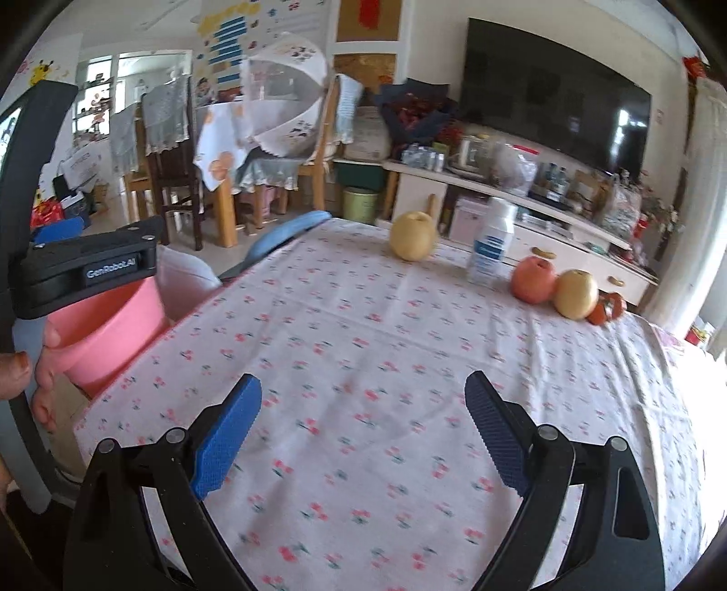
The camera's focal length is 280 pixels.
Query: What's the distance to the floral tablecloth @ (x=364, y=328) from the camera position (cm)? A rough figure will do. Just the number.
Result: 31
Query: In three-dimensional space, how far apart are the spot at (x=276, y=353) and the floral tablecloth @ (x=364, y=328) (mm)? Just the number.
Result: 101
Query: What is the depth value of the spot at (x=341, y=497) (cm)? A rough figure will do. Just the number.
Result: 16
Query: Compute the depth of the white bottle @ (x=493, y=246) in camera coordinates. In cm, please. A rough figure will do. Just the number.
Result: 37
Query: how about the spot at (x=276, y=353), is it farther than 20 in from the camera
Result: no
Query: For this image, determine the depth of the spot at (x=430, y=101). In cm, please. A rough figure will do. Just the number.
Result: 119
